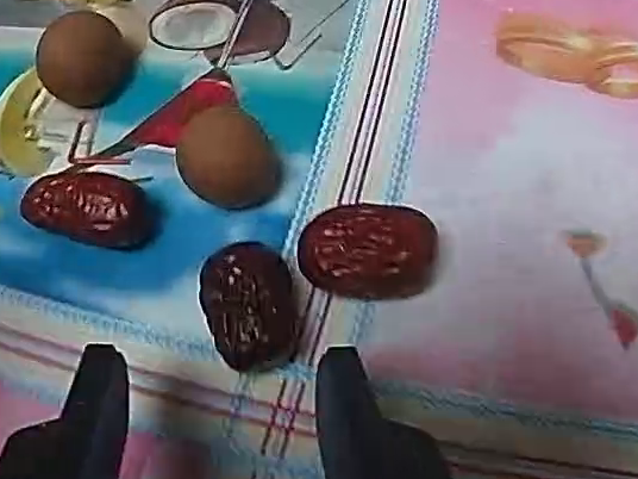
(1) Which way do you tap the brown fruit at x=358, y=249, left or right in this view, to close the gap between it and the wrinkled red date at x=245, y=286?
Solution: left
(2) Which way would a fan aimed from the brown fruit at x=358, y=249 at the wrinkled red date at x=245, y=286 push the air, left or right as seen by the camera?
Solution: left
